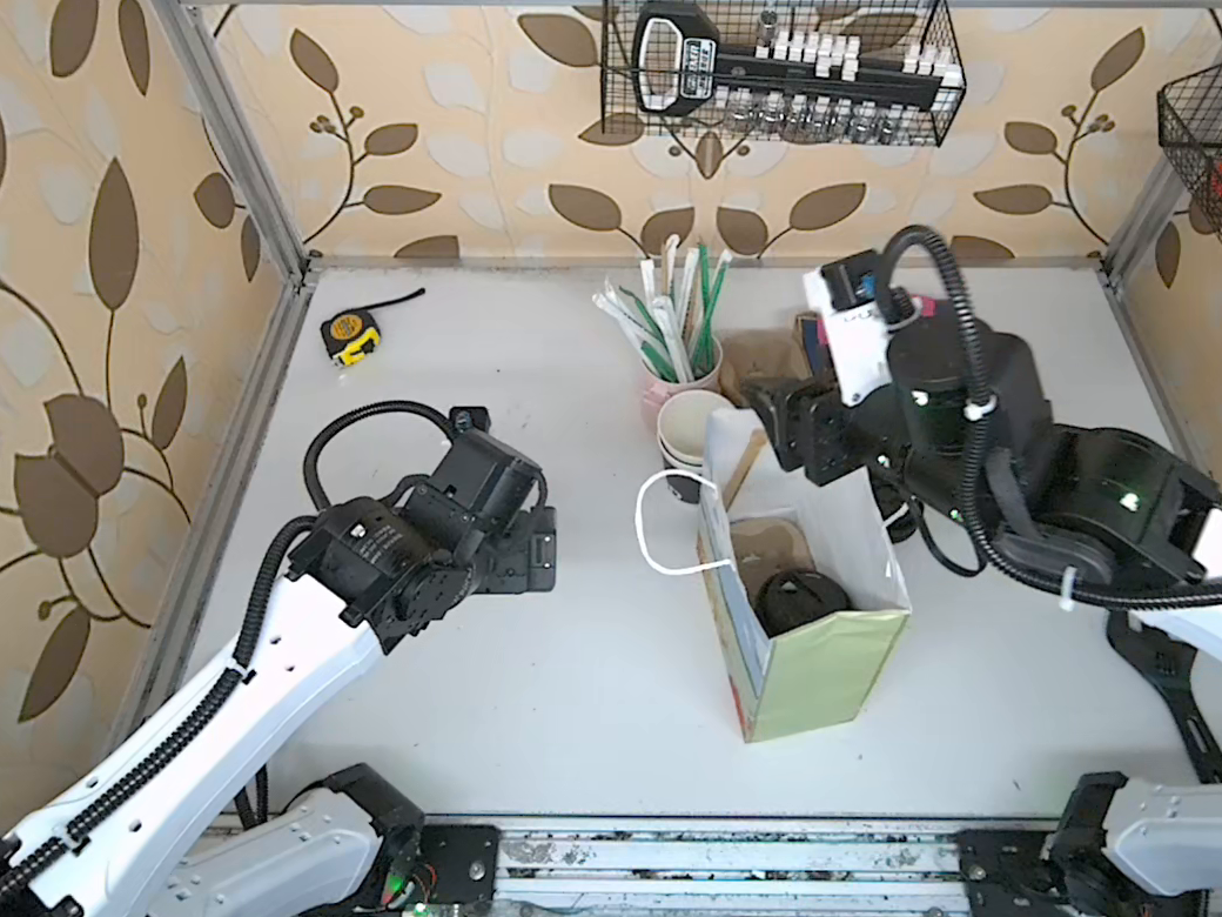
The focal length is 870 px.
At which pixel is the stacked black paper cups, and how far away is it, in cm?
(680, 439), 89.8 cm
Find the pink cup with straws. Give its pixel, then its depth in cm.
(665, 321), 88.4 cm
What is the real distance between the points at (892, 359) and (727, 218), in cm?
76.9
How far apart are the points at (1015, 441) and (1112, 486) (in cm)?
5.2
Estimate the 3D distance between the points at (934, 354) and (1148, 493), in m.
0.125
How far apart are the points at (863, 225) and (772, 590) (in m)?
0.607
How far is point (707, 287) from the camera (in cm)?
95.3
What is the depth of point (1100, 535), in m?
0.423
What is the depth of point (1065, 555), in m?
0.423
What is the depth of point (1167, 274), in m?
1.174
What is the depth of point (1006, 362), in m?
0.430
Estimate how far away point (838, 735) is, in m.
0.833
